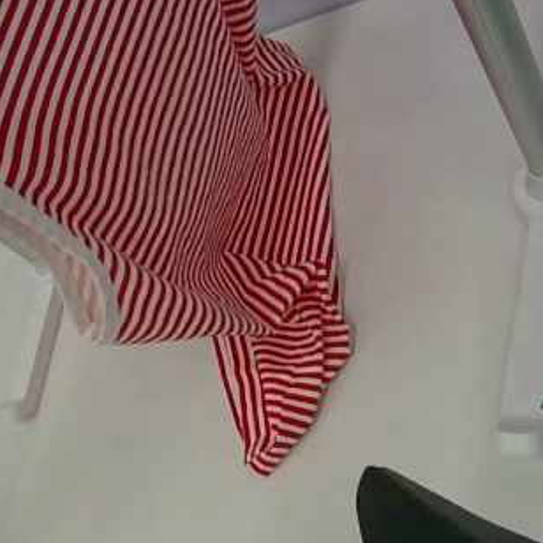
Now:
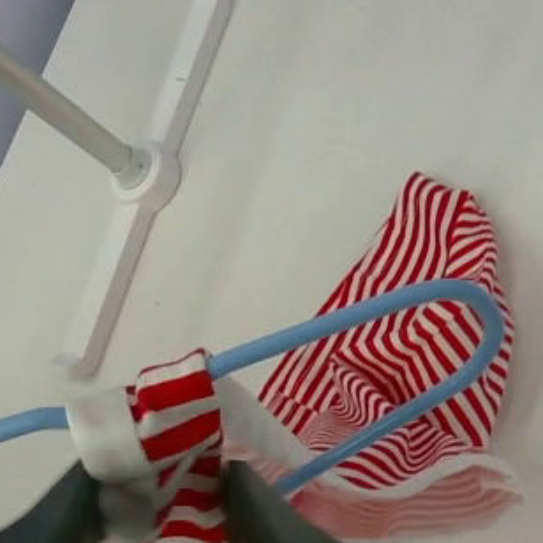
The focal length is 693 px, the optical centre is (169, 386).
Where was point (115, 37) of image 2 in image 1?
hidden
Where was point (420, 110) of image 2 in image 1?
hidden
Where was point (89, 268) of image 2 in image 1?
[22, 341]
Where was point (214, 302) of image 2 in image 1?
hidden
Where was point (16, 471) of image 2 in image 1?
out of view
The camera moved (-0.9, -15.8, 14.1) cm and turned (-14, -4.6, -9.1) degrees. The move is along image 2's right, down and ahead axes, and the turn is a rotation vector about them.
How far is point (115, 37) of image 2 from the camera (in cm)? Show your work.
Same point in image 1: hidden, so can't triangulate
Estimated depth ≈ 69.8 cm
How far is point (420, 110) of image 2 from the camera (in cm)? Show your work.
Same point in image 1: hidden, so can't triangulate
Estimated depth ≈ 45.6 cm
